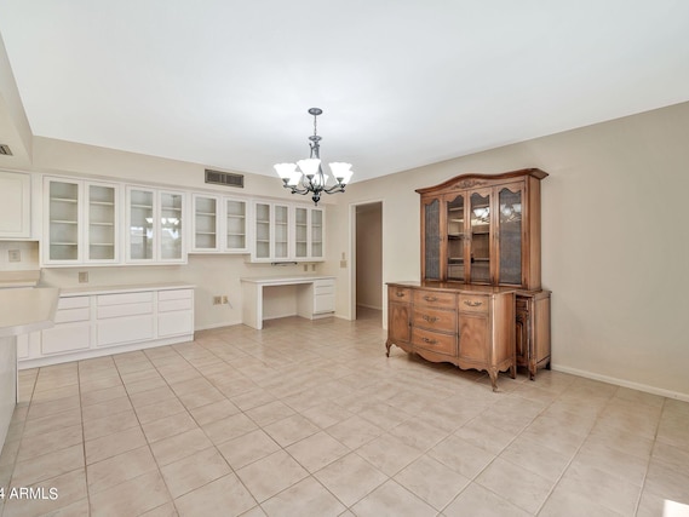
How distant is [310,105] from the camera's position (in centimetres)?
282

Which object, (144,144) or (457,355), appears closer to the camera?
(457,355)

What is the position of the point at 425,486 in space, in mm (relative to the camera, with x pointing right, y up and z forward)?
(436, -1208, 1747)

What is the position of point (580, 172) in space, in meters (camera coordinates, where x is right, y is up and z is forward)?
(2.33, 0.85, 3.17)

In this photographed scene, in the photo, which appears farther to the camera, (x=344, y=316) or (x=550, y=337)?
(x=344, y=316)

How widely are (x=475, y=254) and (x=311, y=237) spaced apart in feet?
10.8

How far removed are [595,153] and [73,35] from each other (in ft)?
13.5

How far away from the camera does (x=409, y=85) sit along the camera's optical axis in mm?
2468

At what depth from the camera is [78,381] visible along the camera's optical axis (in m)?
3.27

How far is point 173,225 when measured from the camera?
477 cm

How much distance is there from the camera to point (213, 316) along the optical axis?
537 cm

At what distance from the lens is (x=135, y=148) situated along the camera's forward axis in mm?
4120

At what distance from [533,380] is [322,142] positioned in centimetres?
328

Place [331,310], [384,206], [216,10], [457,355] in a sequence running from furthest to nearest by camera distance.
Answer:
[331,310] → [384,206] → [457,355] → [216,10]

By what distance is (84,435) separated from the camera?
2.34 m

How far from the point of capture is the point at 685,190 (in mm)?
2605

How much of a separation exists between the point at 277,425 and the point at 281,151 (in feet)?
10.1

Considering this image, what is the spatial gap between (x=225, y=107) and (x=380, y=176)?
113 inches

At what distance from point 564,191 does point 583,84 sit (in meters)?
1.17

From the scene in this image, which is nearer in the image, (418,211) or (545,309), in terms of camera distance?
(545,309)

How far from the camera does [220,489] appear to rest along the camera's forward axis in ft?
5.81

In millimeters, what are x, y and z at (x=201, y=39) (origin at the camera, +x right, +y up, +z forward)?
(-837, 1295, 2002)

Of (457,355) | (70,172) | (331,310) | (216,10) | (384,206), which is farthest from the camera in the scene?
(331,310)
